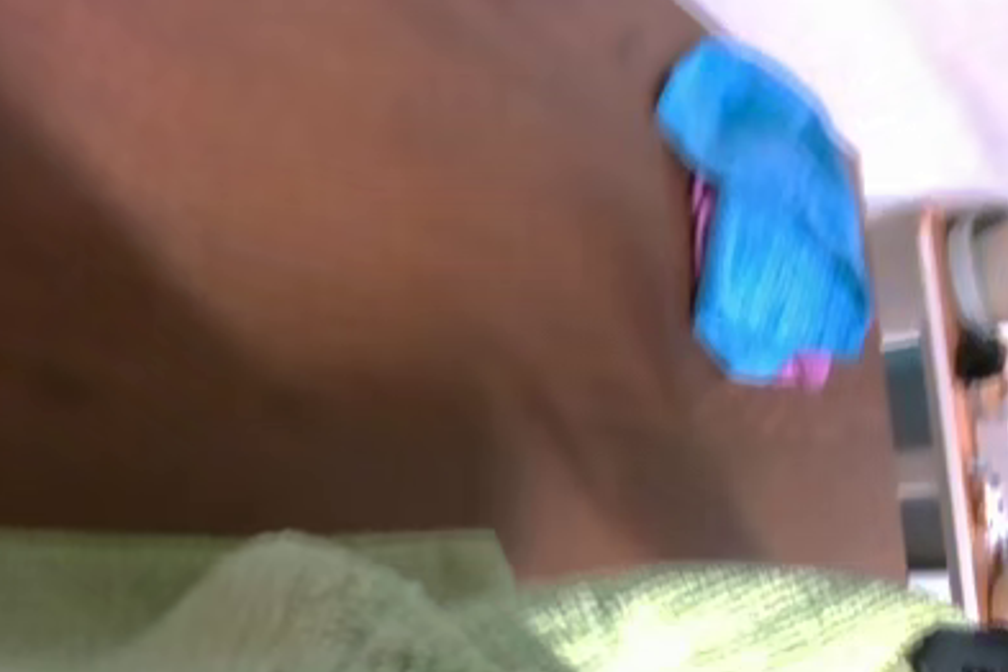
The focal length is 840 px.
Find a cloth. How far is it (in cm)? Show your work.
Location: (783, 306)
Opposite edges: (737, 45), (793, 360)
Apparent span = √((793 - 737)² + (360 - 45)²) = 320 px
Physical span ≈ 24.9 cm
Depth = focal length · physical span / apparent span = 840 · 24.9 / 320 = 65.4 cm
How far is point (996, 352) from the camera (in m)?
1.317
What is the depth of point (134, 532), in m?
0.275
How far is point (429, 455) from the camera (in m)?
0.387
